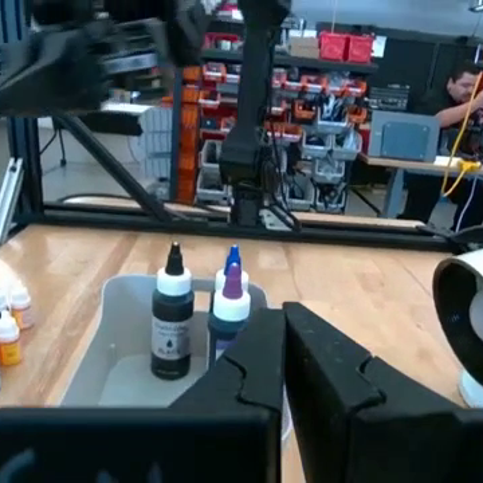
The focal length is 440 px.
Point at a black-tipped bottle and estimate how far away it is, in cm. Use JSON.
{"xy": [173, 294], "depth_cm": 34.8}
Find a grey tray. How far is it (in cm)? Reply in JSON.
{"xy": [113, 383], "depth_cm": 36.3}
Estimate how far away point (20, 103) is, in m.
0.307
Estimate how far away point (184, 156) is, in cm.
258.8
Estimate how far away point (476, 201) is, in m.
2.567
